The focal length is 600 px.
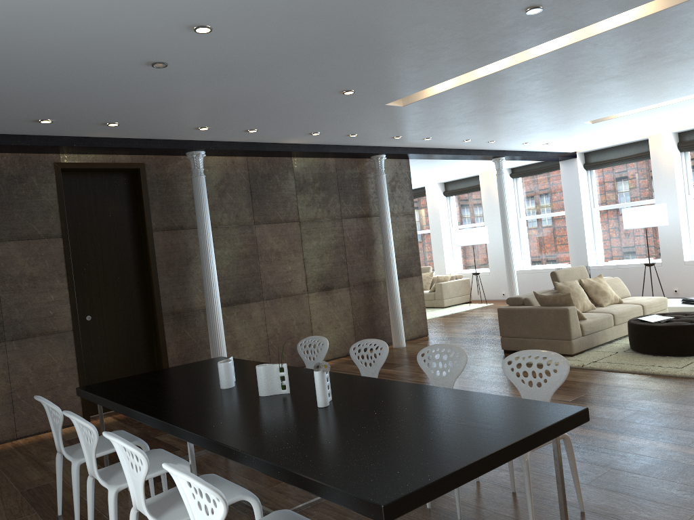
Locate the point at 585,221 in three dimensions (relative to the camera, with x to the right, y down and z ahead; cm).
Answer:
(485, -78, 1224)

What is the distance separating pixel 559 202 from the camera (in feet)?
42.6

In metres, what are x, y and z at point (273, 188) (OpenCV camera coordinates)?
(-0.99, -0.96, 8.11)

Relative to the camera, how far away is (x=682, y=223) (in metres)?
10.8

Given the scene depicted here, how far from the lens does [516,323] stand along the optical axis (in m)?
7.45

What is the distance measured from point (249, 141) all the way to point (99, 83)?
2.87 metres

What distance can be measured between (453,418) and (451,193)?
12.9 metres

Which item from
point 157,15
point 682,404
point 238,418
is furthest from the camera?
point 682,404

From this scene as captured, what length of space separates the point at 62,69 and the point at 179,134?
2.40m

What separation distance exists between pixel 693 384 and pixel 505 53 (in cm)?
334

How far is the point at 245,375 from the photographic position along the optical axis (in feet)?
13.8

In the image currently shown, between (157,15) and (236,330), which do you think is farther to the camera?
(236,330)

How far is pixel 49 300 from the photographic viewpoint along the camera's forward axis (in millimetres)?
6295

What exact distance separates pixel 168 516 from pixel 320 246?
19.9 ft

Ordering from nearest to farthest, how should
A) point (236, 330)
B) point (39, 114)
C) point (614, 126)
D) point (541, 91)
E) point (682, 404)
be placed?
1. point (682, 404)
2. point (39, 114)
3. point (541, 91)
4. point (236, 330)
5. point (614, 126)

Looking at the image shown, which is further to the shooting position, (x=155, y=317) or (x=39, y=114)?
(x=155, y=317)

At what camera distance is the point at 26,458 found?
5.35m

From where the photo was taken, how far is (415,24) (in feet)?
13.4

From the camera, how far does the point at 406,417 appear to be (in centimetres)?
273

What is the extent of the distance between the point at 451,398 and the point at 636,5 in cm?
313

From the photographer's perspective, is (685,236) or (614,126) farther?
(685,236)

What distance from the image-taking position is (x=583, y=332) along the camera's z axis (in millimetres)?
7064

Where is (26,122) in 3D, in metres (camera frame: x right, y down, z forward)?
(-2.90, -1.24, 5.44)
